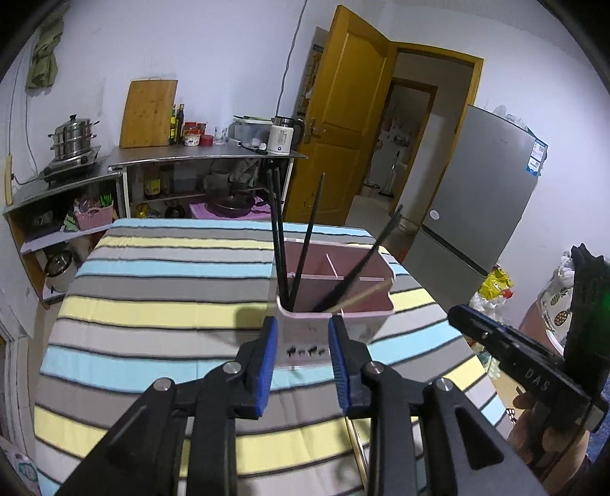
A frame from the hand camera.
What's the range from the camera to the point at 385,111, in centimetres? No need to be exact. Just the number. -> 292
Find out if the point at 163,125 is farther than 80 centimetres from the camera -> yes
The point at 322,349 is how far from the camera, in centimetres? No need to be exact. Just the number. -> 28
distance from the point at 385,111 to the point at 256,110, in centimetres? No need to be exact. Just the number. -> 252
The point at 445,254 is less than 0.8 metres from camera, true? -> no
